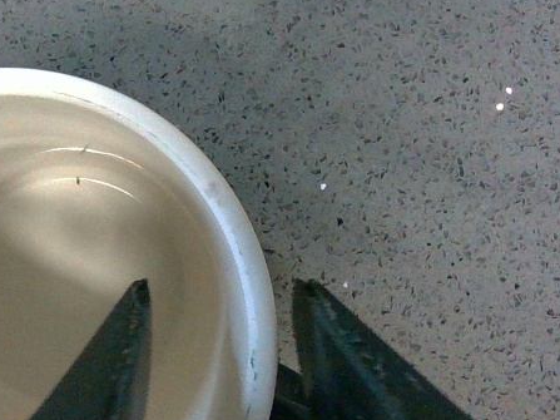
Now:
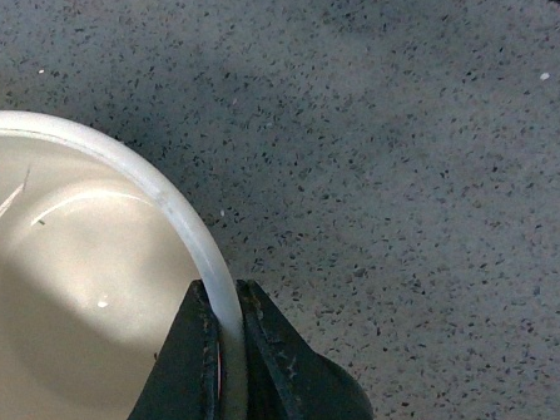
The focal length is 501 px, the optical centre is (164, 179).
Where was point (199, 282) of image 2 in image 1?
on the gripper
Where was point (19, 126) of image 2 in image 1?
moved
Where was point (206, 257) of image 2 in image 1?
moved
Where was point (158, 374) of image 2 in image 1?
on the gripper
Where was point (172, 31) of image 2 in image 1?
out of view
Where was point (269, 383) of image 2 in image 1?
on the gripper
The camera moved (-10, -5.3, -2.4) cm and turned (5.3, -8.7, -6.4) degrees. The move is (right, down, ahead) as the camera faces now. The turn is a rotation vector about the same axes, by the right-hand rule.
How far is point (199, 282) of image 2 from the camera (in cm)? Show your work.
In image 1: it moves with the camera, so can't triangulate
Depth by eye ≈ 9.5 cm
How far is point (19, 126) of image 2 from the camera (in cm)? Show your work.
In image 1: it moved, so can't triangulate
Depth by eye ≈ 9.1 cm
